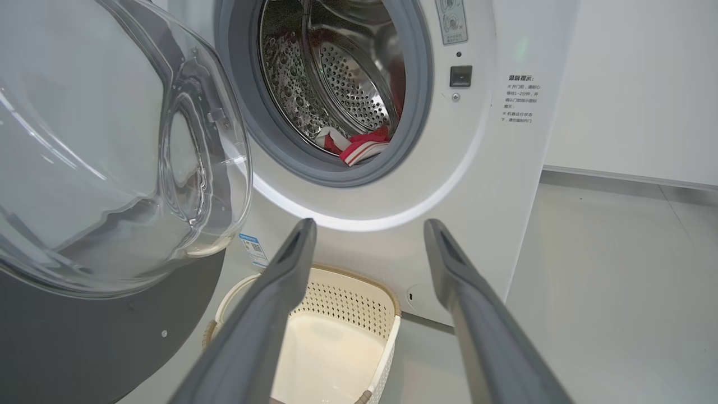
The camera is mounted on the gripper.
| extra camera distance point [576, 193] compared to point [440, 211] (cm) | 49.1 |
| direct distance point [391, 154]–point [605, 81] (cm) | 71.5 |
| 3D dist point [419, 346] to point [576, 193] (cm) | 75.5 |
| point [419, 346] camera depth (cm) | 53.5 |
| point [391, 154] vs point [315, 115] nearer camera | point [391, 154] |
| distance from camera to point [423, 302] (cm) | 52.4 |
| distance between point [423, 302] and point [440, 211] (cm) | 22.1 |
| measured depth of point [605, 81] (cm) | 68.3 |
